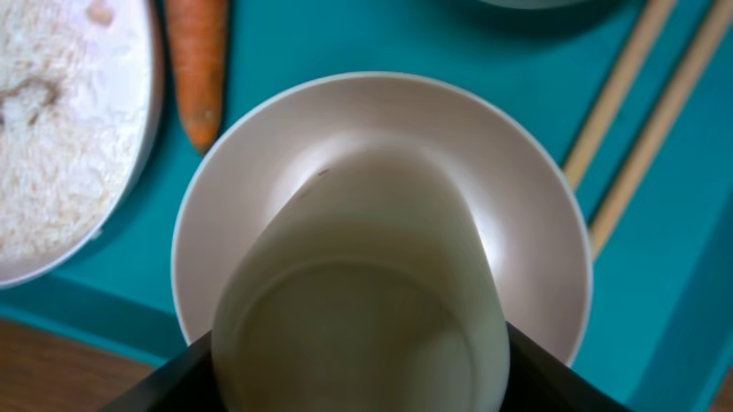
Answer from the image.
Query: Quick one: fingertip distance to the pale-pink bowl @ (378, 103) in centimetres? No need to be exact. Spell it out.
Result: seven centimetres
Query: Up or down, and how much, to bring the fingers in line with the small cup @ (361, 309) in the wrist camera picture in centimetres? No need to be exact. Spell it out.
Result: three centimetres up
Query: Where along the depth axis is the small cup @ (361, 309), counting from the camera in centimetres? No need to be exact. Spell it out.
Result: six centimetres
